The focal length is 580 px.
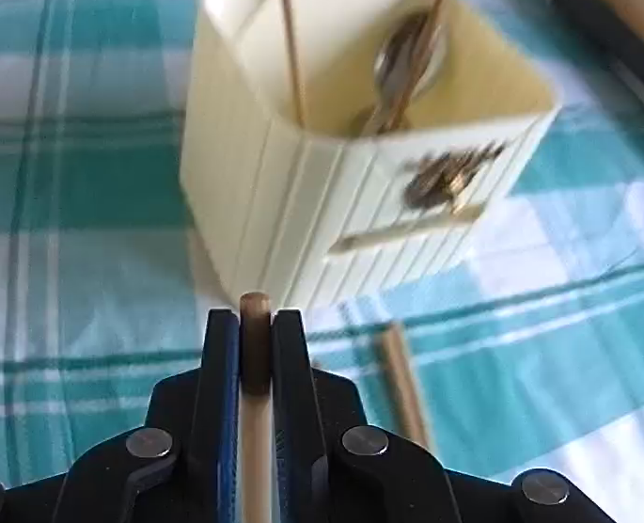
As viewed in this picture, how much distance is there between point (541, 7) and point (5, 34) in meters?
0.60

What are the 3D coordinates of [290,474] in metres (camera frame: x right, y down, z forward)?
(-0.004, 0.031, 0.079)

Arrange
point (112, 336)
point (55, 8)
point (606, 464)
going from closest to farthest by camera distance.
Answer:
point (112, 336)
point (606, 464)
point (55, 8)

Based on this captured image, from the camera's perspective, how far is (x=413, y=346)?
31.1 cm

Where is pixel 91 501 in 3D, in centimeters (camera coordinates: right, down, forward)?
(-2.9, 3.3, 6.8)

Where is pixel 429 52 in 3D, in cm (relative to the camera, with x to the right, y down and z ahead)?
(6.4, -11.9, 31.8)

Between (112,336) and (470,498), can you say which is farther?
(112,336)

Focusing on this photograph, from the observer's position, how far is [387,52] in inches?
12.95

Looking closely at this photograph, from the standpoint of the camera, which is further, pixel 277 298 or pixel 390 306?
pixel 390 306

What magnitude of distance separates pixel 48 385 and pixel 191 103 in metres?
0.16

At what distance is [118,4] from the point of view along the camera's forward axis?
1.416 ft

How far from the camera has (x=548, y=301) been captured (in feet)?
1.16

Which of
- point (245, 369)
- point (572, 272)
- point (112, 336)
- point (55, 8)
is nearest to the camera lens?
point (245, 369)

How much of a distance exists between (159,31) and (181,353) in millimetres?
275

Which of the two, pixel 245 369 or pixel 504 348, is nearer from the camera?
pixel 245 369

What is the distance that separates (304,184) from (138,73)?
0.759 feet

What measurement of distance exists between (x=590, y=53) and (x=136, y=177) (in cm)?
53.6

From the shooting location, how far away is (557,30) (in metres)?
0.61

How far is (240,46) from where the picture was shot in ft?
0.93

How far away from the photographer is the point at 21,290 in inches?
10.52

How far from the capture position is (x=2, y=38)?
374 millimetres

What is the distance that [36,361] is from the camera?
0.818ft

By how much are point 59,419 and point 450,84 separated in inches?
11.01
